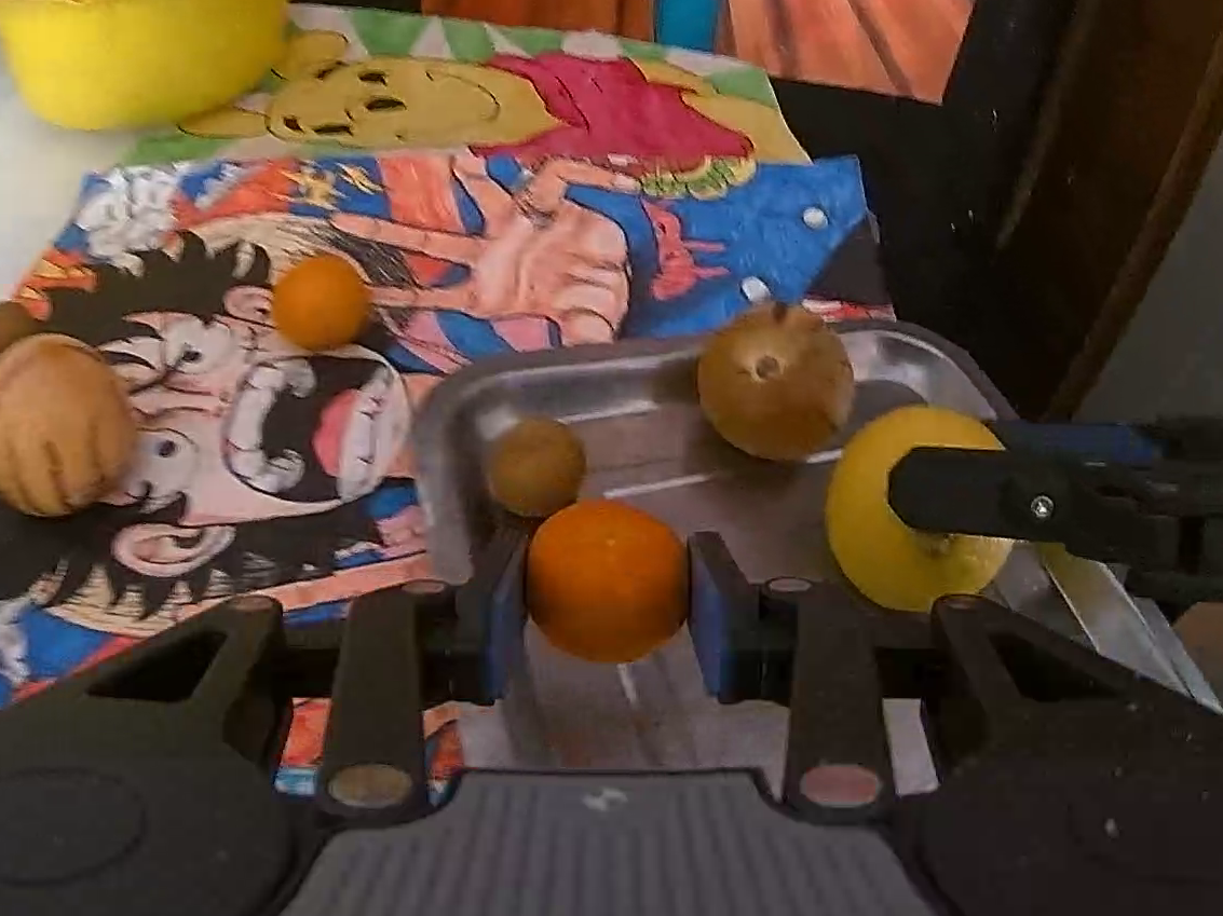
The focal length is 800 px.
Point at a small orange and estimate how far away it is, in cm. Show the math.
Position in the image: (320, 309)
Edge pixels: (287, 339), (356, 270)
Apparent size = √((356 − 287)² + (339 − 270)²) = 98 px
Physical size ≈ 3.4 cm
Distance = focal length × physical size / apparent size = 800 × 3.4 / 98 = 27.8 cm
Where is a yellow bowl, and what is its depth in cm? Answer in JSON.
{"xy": [152, 51], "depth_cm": 33.4}
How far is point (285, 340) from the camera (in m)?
0.272
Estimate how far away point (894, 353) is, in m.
0.292
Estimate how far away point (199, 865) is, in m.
0.045
